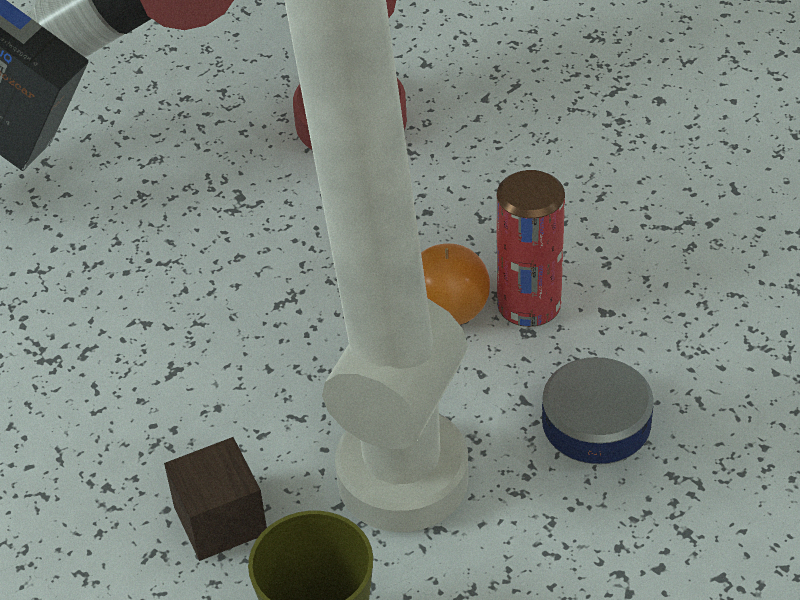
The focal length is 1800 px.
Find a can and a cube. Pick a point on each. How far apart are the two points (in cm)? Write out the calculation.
Can: pixel (597, 410), depth ≈ 137.4 cm
Cube: pixel (216, 498), depth ≈ 130.8 cm
Offset in the image plane ≈ 29.0 cm
Depth offset = 137.4 - 130.8 = 6.6 cm
Distance = √(offset in the image plane² + depth offset²) = √(29.0² + 6.6²) = 29.7 cm
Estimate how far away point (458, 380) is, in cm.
144.6
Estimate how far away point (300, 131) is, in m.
1.632
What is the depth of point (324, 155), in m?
1.110
